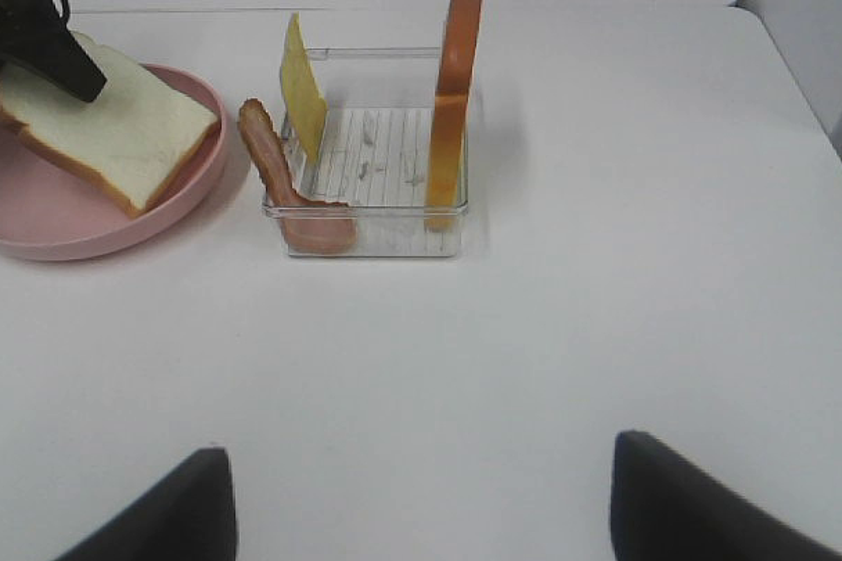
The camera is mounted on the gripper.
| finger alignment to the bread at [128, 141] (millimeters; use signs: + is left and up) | +188, +8 |
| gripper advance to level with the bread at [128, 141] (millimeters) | 392 |
